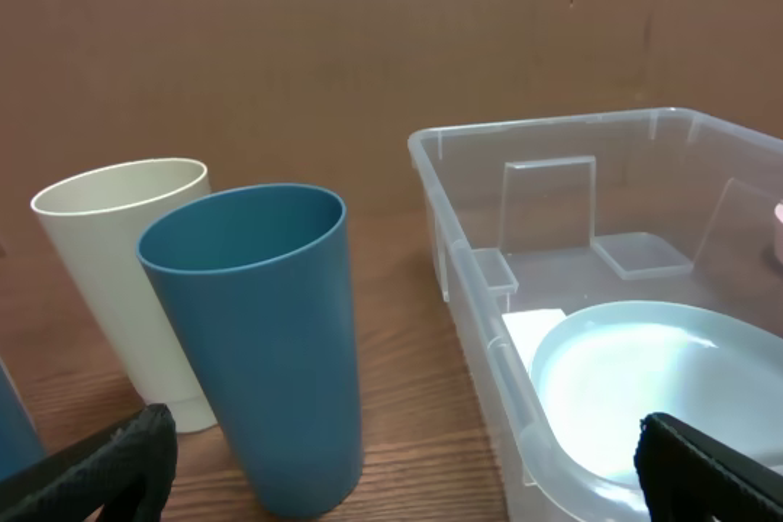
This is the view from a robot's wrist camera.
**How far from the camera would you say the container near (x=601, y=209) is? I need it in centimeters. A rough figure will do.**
Roughly 49 centimeters

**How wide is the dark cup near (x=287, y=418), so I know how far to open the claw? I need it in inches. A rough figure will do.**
Roughly 3 inches

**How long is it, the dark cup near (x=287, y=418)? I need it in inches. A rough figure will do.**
Roughly 7 inches

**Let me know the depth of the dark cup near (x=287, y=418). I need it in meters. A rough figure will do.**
Roughly 0.21 meters

